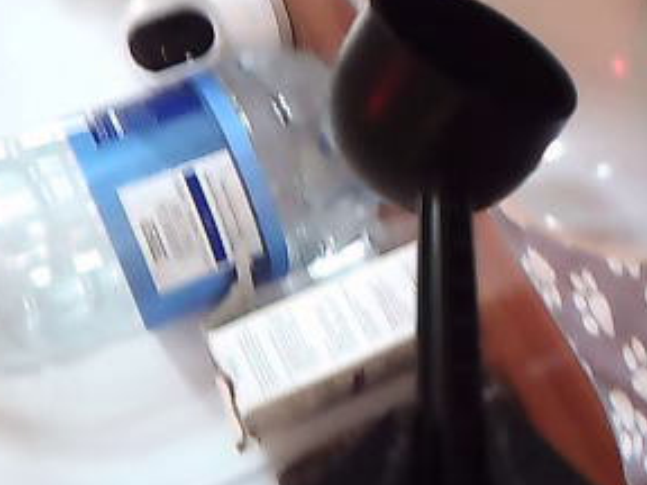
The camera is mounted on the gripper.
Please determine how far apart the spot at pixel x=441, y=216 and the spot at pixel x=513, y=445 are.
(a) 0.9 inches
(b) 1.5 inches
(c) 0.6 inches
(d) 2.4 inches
d
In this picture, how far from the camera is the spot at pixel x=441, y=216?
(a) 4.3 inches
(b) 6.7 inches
b
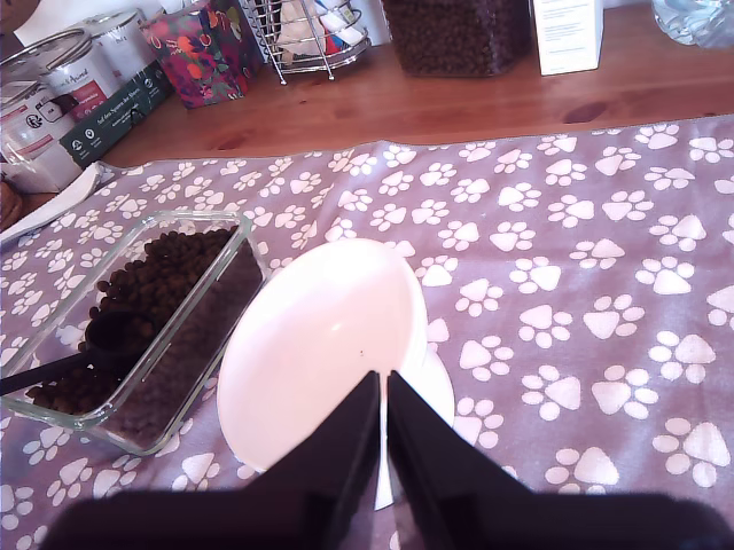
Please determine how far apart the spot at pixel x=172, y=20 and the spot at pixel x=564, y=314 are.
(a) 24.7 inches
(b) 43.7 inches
a
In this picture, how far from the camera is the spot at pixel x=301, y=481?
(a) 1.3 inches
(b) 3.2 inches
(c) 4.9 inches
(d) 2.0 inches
b
